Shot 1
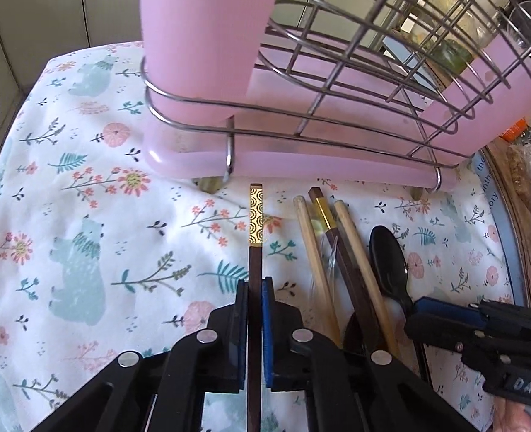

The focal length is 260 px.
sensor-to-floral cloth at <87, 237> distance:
12.2 cm
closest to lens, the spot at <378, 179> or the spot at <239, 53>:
The spot at <239, 53>
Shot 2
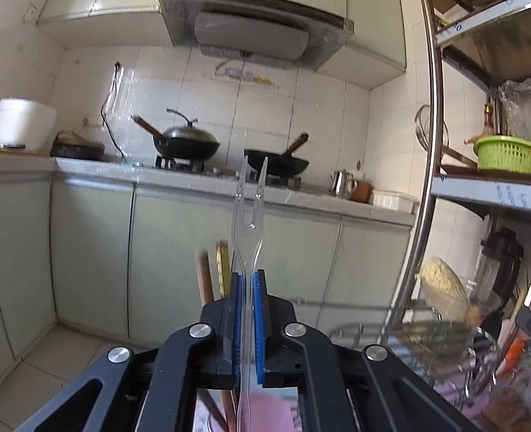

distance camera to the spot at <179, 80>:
130.7 cm
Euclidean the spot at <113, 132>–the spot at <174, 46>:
62.6 cm
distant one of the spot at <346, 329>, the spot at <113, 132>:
The spot at <113, 132>
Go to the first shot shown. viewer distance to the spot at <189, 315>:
12.3 cm
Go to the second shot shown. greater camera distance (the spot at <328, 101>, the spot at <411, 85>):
The spot at <328, 101>
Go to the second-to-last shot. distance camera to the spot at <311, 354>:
6.9 cm
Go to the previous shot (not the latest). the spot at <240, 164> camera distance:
13.3 cm
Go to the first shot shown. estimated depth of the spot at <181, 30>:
7.3 cm
